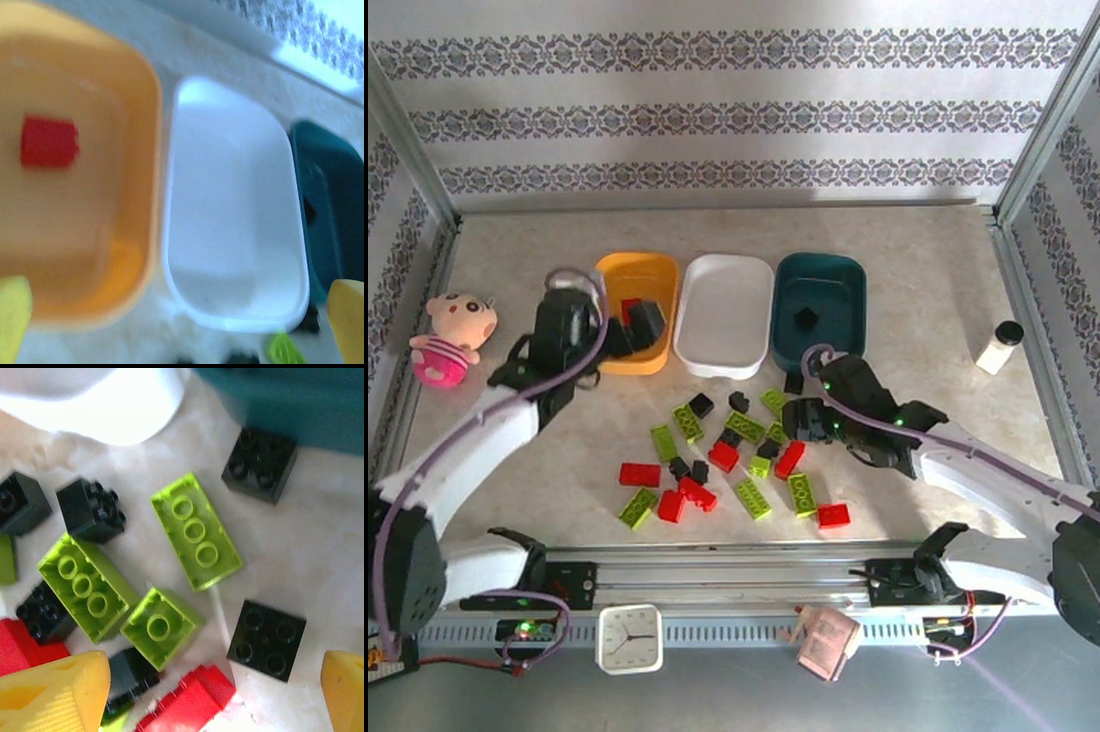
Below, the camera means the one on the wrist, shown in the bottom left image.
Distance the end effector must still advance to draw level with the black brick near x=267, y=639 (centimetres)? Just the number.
4.3
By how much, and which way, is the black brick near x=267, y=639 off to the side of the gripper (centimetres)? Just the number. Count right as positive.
2.5
